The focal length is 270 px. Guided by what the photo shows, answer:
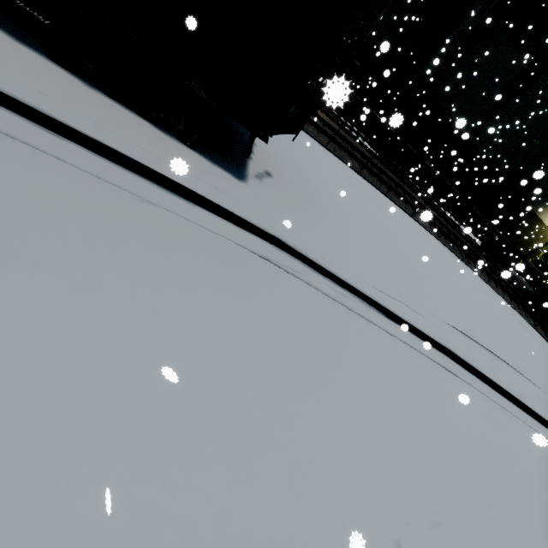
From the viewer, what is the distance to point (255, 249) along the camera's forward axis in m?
4.46

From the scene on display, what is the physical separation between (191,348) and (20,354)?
133 cm

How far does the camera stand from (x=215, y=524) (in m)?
2.12

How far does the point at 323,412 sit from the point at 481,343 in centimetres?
690

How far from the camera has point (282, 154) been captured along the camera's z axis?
24.5 ft

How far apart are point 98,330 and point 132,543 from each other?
1568 millimetres

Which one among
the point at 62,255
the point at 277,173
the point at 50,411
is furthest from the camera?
the point at 277,173

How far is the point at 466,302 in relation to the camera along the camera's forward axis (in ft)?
31.2

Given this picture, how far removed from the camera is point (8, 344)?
2041 millimetres

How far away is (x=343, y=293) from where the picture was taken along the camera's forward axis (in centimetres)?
527

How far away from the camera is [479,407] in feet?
19.5

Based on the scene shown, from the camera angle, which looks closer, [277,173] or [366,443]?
[366,443]

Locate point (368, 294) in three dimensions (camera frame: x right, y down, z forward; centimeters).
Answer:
(187, 41, 540)

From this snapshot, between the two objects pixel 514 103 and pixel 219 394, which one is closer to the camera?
pixel 219 394

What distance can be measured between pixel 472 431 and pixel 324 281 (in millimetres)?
3970

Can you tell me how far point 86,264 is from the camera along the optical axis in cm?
275

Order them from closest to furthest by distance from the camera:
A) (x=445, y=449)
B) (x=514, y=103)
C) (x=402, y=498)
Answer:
(x=402, y=498)
(x=445, y=449)
(x=514, y=103)

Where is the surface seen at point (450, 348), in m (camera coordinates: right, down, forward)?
(4.03, 1.71, 6.24)

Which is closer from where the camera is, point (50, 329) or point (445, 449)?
point (50, 329)

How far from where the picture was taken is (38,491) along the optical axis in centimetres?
171

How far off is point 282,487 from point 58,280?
2833 millimetres

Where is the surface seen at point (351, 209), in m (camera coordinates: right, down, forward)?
(2.31, -1.93, 8.18)

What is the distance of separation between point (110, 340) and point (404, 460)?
396cm
